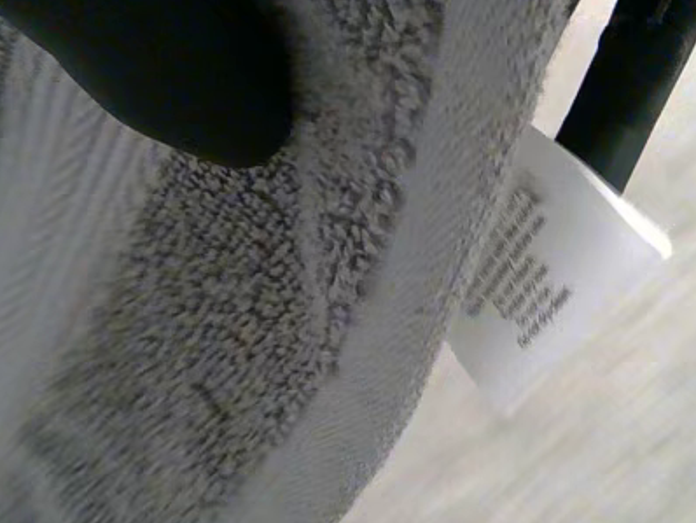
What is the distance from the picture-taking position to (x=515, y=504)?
509mm

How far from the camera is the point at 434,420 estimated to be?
1.678 ft

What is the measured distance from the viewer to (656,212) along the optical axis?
21.37 inches

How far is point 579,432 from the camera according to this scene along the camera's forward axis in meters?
0.518

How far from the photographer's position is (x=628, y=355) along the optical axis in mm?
527

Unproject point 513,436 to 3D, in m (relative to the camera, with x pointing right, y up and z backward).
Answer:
(0.122, -0.128, -0.514)

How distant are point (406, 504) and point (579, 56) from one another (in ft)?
1.235

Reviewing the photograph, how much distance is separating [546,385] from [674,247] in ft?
0.500

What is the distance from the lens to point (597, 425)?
1.704 feet

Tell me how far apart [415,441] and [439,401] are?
0.034m

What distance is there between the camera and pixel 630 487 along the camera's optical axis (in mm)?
516

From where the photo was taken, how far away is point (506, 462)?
511 mm

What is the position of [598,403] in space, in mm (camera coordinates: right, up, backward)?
(189, -106, -522)

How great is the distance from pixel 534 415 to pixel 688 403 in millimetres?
122
